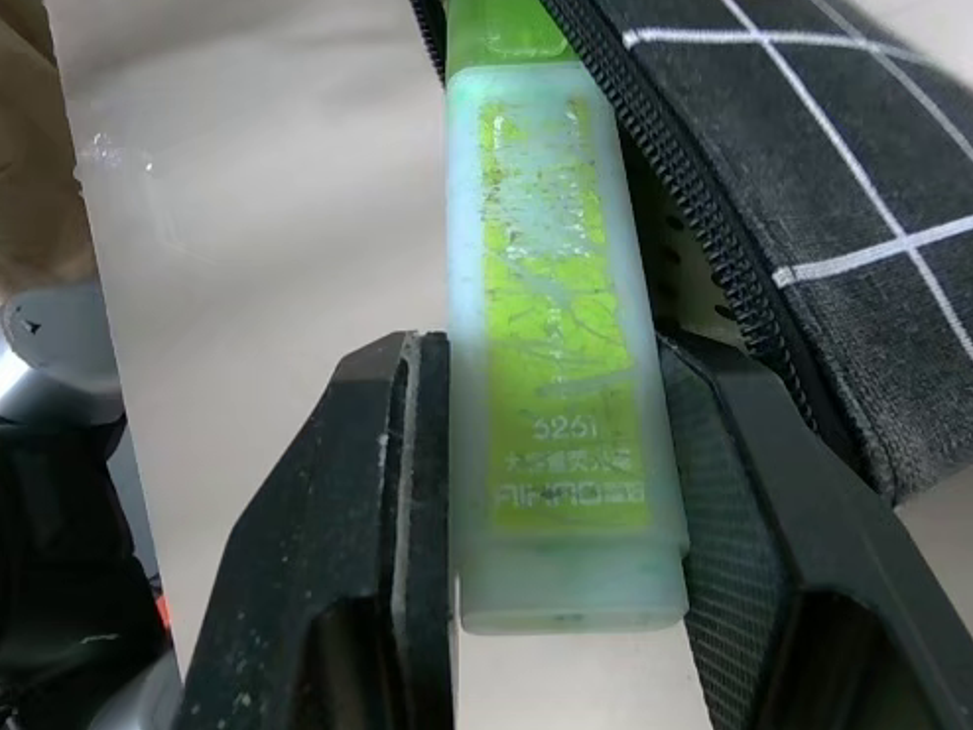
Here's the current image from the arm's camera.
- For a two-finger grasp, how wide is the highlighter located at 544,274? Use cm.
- 2.4cm
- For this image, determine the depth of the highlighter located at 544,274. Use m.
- 0.094m
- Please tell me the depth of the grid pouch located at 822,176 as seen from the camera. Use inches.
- 4.5in
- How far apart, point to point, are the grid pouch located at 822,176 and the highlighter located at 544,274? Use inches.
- 2.0in
